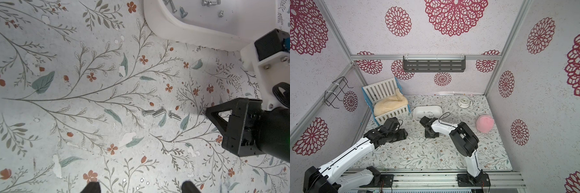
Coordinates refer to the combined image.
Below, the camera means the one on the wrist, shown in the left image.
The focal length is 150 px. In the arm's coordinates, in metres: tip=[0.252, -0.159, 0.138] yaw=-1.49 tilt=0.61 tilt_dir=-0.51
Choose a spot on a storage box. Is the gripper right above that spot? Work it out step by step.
Storage box: at (170, 27)
Going straight down, the gripper lands at: (110, 144)
Offset right in the image ~ 0.073 m
Offset up in the image ~ 0.153 m
Image right, in the arm's axes = (cos(yaw), sin(yaw)) = (cos(-1.49), sin(-1.49)) = (0.081, -0.997)
Image up, in the arm's axes = (-sin(yaw), cos(yaw)) = (0.997, 0.081)
Move = offset right * image right + offset up * image up = 0.073 * (0.081, -0.997) + 0.153 * (0.997, 0.081) = (0.158, -0.060) m
New position = tip + move = (0.252, -0.159) + (0.158, -0.060) = (0.410, -0.219) m
Length of the move = sqrt(0.158**2 + (-0.060)**2) = 0.169 m
Lined up (within 0.02 m)? 0.169 >= 0.02, so no
